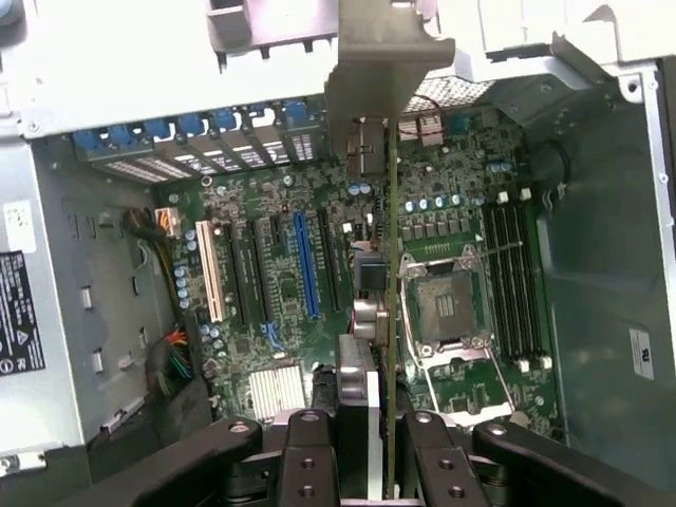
Determine whether the point at 249,416 is positioned at a distance of less than 80 cm from the camera. Reply YES or NO.
Answer: YES
What's the depth of the point at 114,101 in this frame?
Answer: ~20.9 cm
What's the range from the camera to the point at 298,345?
Answer: ~36.6 cm
What's the depth of the point at 626,129 in this frame?
Answer: ~23.6 cm
camera to the point at 171,255 distance pls
Answer: ~36.2 cm
Checking: how far is the point at 221,310 from my camera right now?
Answer: ~35.2 cm
Can you tell how far the point at 490,131 is from the camera?
Answer: ~36.5 cm
Please estimate how far the point at 114,101 lies from the point at 626,129.
Answer: ~28.0 cm
